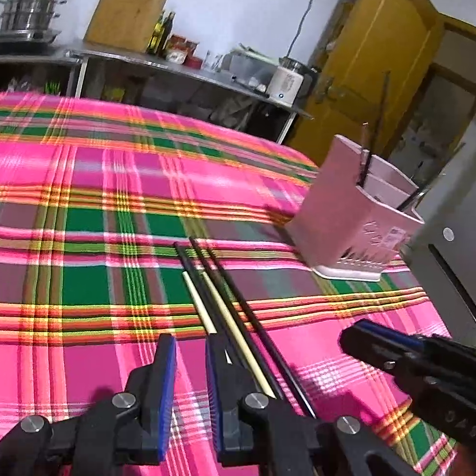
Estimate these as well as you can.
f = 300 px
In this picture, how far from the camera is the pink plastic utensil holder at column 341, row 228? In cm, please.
It's 29.1 cm away.
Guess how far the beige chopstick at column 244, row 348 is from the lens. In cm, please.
Around 21.6 cm.
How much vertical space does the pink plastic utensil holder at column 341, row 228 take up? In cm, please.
It's 12.7 cm tall.
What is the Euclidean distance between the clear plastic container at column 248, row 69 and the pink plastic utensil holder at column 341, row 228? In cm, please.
Around 140.6 cm.
